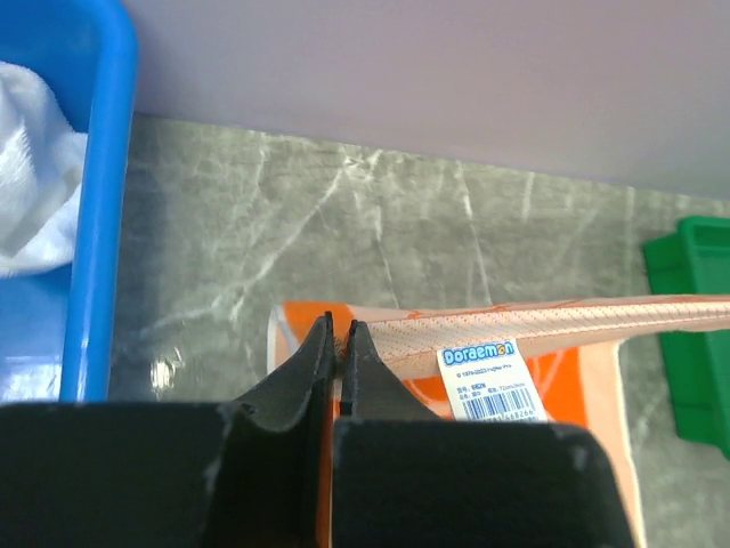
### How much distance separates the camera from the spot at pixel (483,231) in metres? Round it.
0.44 metres

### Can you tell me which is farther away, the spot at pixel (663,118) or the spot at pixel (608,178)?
the spot at pixel (608,178)

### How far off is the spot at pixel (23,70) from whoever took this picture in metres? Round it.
0.27 metres

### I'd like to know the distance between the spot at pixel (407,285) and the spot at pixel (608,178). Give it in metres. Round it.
0.29 metres

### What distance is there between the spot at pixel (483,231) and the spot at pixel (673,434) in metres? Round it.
0.31 metres

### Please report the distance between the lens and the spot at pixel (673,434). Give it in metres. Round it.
0.47 metres

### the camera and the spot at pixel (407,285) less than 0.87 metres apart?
yep

